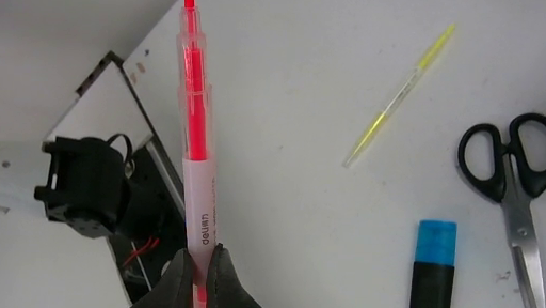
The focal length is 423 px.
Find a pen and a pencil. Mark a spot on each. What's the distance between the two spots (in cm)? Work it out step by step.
Pen: pixel (196, 127), depth ≈ 11.3 cm
Pencil: pixel (400, 96), depth ≈ 36.6 cm
Difference across the image ≈ 17.9 cm
Depth difference = 36.6 − 11.3 = 25.3 cm
Total distance = √(difference across the image² + depth difference²) = √(17.9² + 25.3²) = 31.0 cm
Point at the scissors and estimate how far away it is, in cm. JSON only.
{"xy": [520, 225], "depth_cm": 28.6}
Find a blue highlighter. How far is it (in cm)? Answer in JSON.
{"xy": [432, 282], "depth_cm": 29.8}
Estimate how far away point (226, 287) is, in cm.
10.5
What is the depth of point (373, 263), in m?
0.340
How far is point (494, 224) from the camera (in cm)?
29.8
